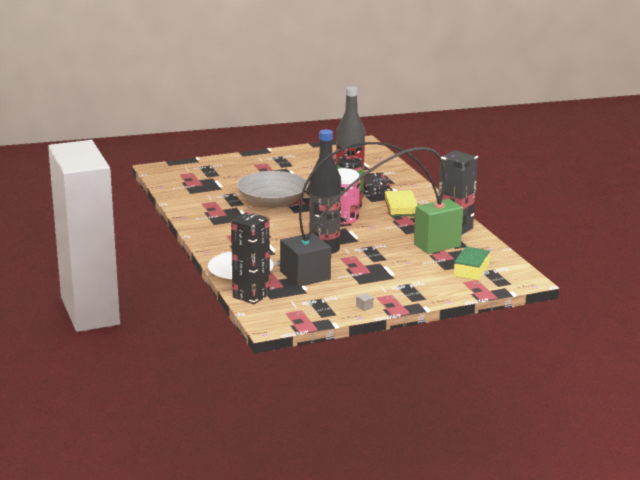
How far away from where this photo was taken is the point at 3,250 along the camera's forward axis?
5.041m

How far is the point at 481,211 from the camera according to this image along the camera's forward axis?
5444mm

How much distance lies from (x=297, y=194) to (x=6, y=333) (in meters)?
1.606

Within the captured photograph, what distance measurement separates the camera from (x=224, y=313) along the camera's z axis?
4578 millimetres

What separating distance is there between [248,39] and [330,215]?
10.967 ft

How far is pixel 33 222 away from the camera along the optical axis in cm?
529.1

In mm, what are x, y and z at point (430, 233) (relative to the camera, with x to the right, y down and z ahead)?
(266, -16, 3054)

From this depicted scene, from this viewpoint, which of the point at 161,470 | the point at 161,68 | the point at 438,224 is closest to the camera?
the point at 438,224

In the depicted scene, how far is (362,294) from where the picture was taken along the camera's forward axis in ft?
9.244

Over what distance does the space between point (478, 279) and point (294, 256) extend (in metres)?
0.434

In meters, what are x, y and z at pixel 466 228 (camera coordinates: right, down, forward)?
(0.368, -0.029, 3.188)

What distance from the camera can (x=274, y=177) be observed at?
342.4cm

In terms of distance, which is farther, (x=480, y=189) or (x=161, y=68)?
(x=161, y=68)

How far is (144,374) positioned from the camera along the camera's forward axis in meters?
4.185

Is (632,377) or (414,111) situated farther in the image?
(414,111)

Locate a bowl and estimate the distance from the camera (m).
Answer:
[272,188], 3.413 m

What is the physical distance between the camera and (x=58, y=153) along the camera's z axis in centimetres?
434.6

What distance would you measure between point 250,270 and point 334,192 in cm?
33.4
